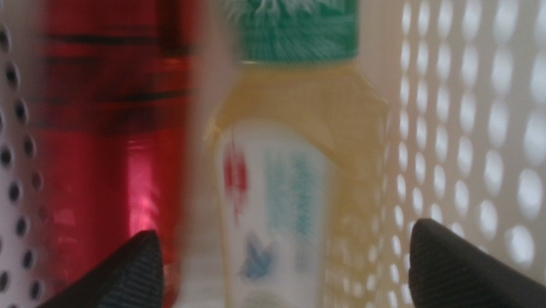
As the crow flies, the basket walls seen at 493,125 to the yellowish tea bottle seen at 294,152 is 9.4 centimetres.
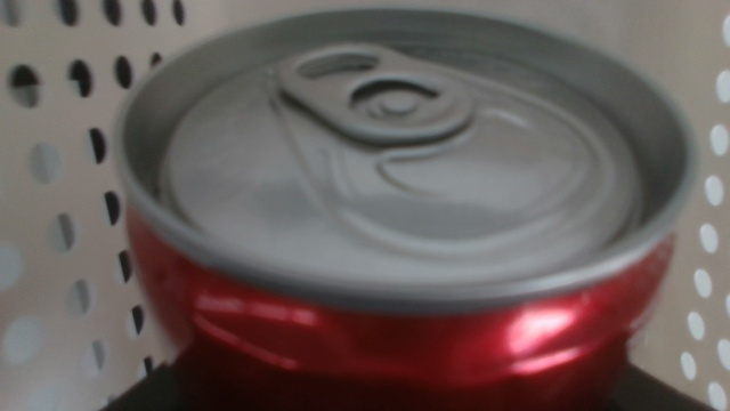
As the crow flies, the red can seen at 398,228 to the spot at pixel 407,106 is 5.3 centimetres.
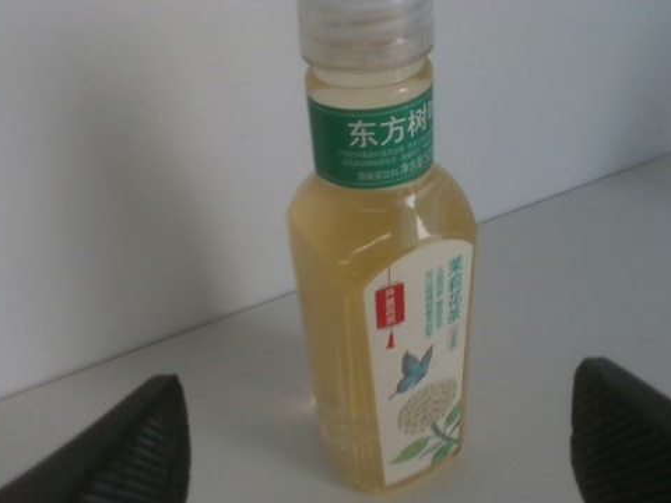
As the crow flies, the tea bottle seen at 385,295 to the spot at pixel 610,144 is 32.5 centimetres.
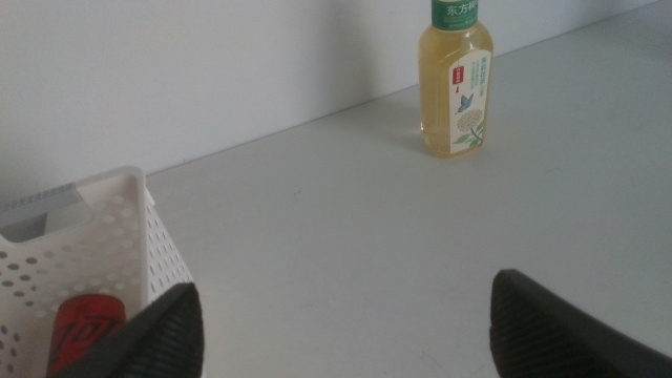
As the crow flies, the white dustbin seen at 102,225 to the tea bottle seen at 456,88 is 33.9 centimetres.
